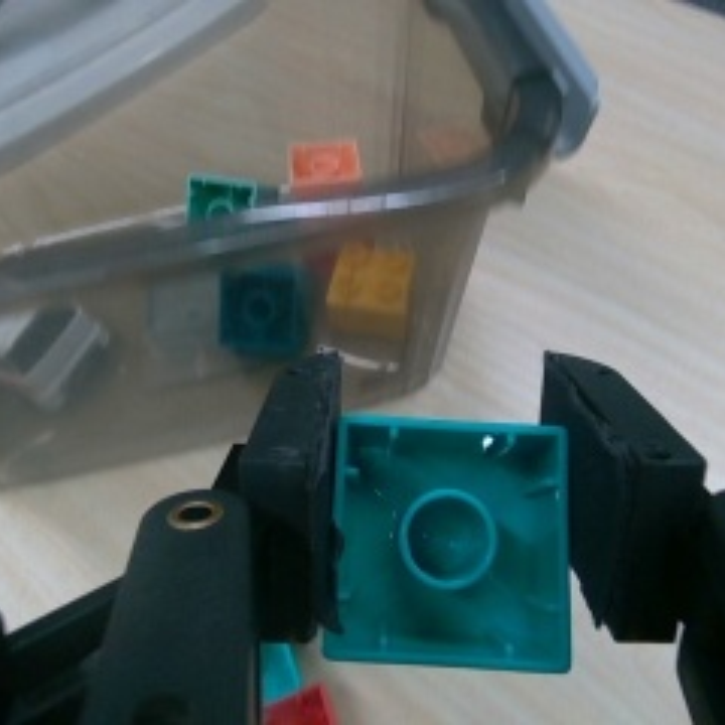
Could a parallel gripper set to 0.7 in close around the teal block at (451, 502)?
No.
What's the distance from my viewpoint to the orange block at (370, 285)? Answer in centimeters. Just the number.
18.4
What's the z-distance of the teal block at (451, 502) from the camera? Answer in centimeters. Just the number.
8.5
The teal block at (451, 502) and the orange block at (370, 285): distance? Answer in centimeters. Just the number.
10.7
